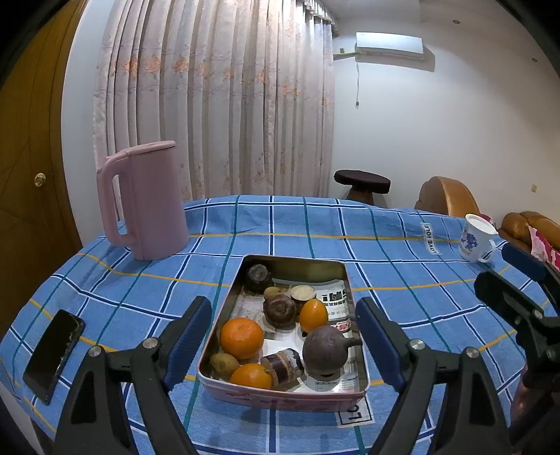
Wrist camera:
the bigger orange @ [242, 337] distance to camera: 0.197 metres
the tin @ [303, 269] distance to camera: 0.317 metres
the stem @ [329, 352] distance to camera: 0.174 metres
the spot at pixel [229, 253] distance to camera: 0.393 metres
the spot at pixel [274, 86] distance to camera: 1.313 metres
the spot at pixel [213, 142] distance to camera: 1.149 metres
